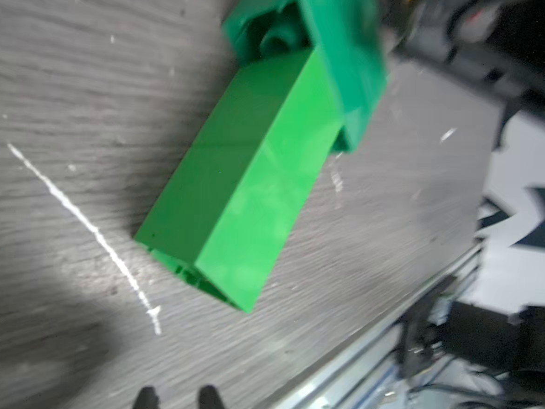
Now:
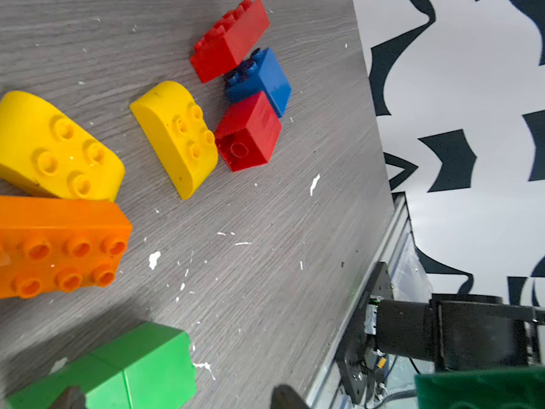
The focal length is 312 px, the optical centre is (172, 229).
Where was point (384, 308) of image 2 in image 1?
[458, 304]
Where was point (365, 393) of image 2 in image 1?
[414, 372]
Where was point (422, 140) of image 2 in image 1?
[527, 190]
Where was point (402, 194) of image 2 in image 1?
[482, 240]
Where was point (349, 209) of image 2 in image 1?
[454, 197]
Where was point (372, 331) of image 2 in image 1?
[437, 320]
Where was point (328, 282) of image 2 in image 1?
[422, 241]
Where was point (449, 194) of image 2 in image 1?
[536, 254]
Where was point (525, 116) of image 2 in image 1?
out of view
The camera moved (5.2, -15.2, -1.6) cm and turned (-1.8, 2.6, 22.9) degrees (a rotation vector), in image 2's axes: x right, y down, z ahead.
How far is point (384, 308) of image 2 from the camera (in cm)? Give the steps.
In image 1: (458, 304)
Lens distortion: small
Without the rotation = (458, 304) rotated by (1.8, -2.6, -22.9) degrees = (437, 182)
Shift in y = 182 - 308 = -126 px
Pixels from centre = 182 - 229 = -47 px
Depth = (focal length * move down - pixels from centre * move ahead) / shift = (312 * (-15.2) - (-47) * (-1.6)) / (-126) = (-4742.4 - 75.2) / (-126) = -4817.6 / (-126) = 38.2 cm
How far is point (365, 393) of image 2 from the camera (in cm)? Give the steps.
In image 1: (414, 372)
Lens distortion: small, but non-square pixels can throw off triangulation
Estimated depth ~ 37.3 cm
